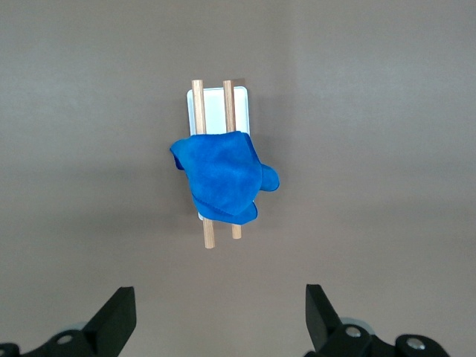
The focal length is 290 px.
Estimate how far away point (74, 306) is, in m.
0.589
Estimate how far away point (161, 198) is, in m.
0.546
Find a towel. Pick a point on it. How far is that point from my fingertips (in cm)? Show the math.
Where the fingertips would meet: pixel (222, 290), depth ≈ 16.4 cm
Towel: pixel (224, 169), depth ≈ 39.8 cm
Ahead = object depth - fingertip depth = 39.8 - 16.4 = 23.4 cm
Right of the fingertips ≈ -1.2 cm
Down from the fingertips ≈ -7.9 cm
Distance = √(ahead² + right² + down²) = √(23.4² + (-1.2)² + (-7.9)²) = 24.7 cm
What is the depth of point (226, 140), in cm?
40.1
